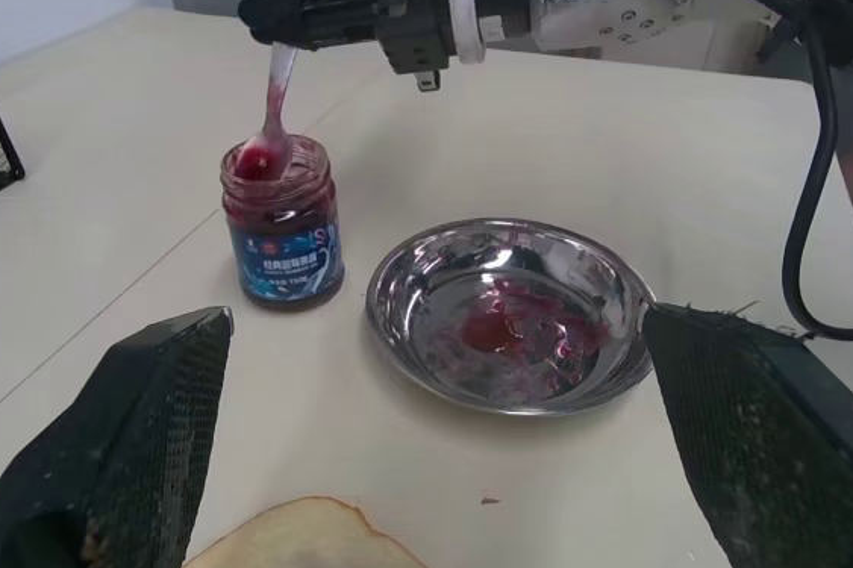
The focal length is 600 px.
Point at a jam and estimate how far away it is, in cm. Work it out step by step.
Position in the image: (284, 223)
Edge pixels: (230, 235), (336, 214)
Size in the image = sqrt((336 - 230)^2 + (235 - 214)^2) = 108 px
Real size: about 5.2 cm
Distance from the camera = focal length * real size / size in the image = 600 * 5.2 / 108 = 28.9 cm
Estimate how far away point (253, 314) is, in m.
0.315
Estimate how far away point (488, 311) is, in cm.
30.8
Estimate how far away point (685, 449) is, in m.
0.088
